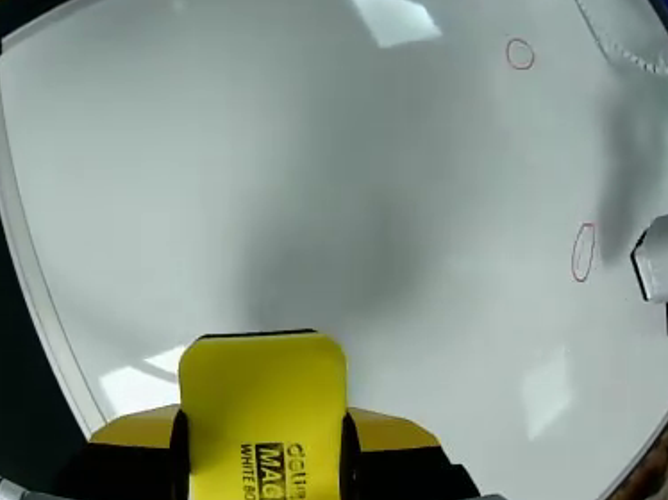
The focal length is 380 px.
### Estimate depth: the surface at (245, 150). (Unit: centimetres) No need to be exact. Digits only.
19

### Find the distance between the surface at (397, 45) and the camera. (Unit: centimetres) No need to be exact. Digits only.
22

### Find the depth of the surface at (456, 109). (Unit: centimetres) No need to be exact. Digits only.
23

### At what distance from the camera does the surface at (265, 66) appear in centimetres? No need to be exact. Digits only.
20

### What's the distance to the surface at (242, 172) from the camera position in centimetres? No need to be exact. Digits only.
19

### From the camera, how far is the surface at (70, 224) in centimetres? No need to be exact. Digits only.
17

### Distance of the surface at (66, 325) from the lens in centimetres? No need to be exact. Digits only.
16

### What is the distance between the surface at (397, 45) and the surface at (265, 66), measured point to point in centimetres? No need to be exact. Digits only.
9

